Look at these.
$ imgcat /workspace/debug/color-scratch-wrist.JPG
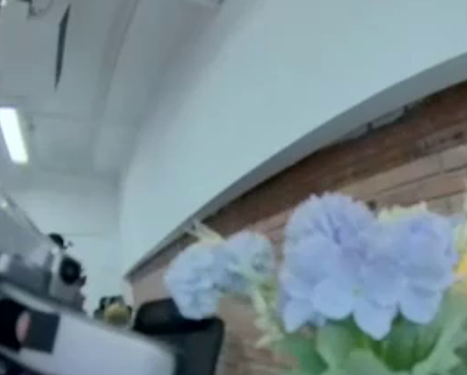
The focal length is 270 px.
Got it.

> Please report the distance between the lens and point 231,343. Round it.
The estimated depth of point 231,343 from the camera is 132 cm.
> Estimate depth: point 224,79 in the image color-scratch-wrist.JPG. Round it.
Looking through the camera, point 224,79 in the image color-scratch-wrist.JPG is about 144 cm away.
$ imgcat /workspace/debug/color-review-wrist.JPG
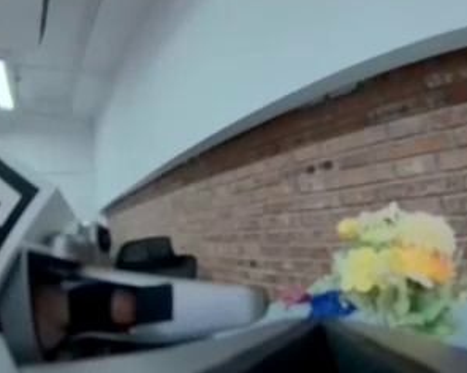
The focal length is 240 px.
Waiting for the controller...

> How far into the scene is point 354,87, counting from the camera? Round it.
The depth of point 354,87 is 66 cm.
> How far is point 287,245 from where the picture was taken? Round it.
Measured from the camera, point 287,245 is 89 cm away.
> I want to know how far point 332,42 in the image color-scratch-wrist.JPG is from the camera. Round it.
The camera sees point 332,42 in the image color-scratch-wrist.JPG at a depth of 78 cm.
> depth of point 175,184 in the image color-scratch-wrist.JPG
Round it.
Point 175,184 in the image color-scratch-wrist.JPG is at a depth of 188 cm.
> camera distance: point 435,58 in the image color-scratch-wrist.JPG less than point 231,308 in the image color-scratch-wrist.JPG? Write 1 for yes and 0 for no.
1
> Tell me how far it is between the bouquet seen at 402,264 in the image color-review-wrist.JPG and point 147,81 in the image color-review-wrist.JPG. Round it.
The distance of the bouquet seen at 402,264 in the image color-review-wrist.JPG from point 147,81 in the image color-review-wrist.JPG is about 209 cm.
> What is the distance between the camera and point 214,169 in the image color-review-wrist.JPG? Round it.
The range from the camera to point 214,169 in the image color-review-wrist.JPG is 130 cm.
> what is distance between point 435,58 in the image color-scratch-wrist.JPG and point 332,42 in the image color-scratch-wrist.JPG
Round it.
A string stretched from point 435,58 in the image color-scratch-wrist.JPG to point 332,42 in the image color-scratch-wrist.JPG would measure 36 cm.
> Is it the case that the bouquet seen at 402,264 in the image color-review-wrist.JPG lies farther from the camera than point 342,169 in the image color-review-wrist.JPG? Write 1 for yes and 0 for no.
0
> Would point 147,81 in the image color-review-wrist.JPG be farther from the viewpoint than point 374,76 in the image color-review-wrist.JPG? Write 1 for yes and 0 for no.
1
